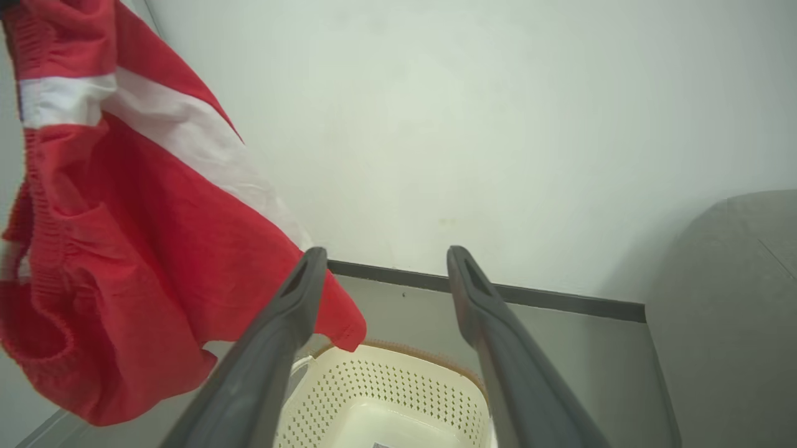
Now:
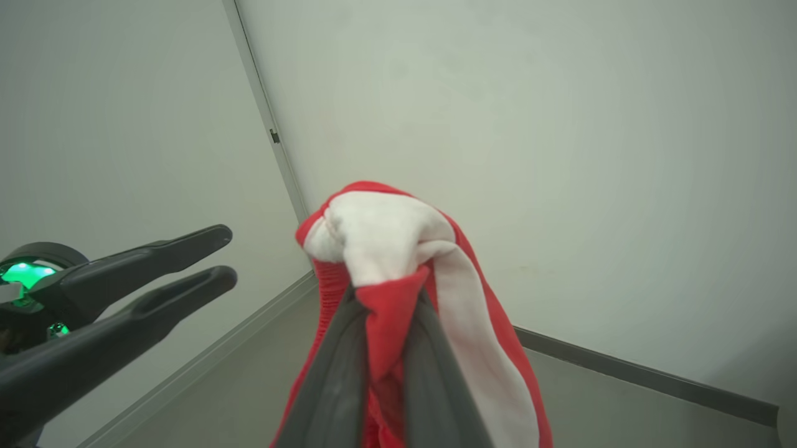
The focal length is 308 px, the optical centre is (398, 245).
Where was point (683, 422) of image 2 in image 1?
[581, 331]
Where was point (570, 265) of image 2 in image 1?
[481, 210]
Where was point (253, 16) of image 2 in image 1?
out of view
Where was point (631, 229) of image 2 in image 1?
[524, 171]
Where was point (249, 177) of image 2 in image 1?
hidden
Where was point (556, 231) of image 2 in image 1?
[467, 181]
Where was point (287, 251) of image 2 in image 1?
hidden
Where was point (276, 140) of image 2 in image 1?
hidden
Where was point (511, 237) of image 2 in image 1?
[431, 191]
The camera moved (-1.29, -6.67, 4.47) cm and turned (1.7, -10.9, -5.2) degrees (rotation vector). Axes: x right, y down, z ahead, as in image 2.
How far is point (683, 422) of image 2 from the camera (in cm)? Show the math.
In image 1: (581, 331)
Lens distortion: too large to triangulate
Estimated depth: about 48.3 cm
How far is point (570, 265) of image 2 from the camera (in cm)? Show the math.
In image 1: (481, 210)
Lens distortion: small
Without the rotation = (481, 210) rotated by (-1.7, 10.9, 5.2) degrees = (550, 228)
Disparity in y = 228 - 265 = -37 px
Pixels from centre = 228 - 245 = -17 px
Depth = (focal length * move down - pixels from centre * move ahead) / disparity = (308 * (-6.67) - (-17) * 4.47) / (-37) = (-2054.36 - (-75.99)) / (-37) = -1978.37 / (-37) = 53.5 cm
